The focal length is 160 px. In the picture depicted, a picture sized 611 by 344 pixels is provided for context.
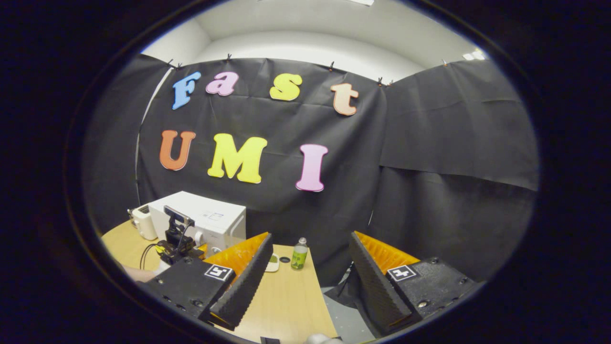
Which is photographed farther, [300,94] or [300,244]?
[300,94]

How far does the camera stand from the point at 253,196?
895 millimetres

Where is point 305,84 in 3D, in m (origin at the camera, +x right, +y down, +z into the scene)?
(-0.015, -0.708, 0.868)

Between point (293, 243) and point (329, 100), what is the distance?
1122 mm

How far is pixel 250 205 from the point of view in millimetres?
897

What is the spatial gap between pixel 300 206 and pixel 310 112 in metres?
0.673

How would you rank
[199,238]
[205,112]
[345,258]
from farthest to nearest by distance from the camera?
[345,258]
[205,112]
[199,238]

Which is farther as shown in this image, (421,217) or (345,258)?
(345,258)

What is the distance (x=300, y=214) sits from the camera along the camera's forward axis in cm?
93.6

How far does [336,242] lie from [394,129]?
0.960m

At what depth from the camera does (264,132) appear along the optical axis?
0.875m

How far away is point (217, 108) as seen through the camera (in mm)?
794

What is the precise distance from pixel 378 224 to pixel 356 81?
1.161 meters

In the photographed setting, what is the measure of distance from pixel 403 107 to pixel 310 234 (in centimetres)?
114.7

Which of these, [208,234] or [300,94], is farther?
[300,94]

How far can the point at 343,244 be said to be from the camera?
988 millimetres

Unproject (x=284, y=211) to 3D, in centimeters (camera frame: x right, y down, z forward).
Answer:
(-14.2, 25.5, 92.3)

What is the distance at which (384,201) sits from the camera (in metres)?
0.866

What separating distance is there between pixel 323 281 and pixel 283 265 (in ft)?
2.461

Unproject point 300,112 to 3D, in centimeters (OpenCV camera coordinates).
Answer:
(-4.7, -45.3, 88.8)

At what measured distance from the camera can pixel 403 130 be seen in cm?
76.1

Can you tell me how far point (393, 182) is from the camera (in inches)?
32.63

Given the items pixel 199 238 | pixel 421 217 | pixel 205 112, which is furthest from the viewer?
pixel 205 112
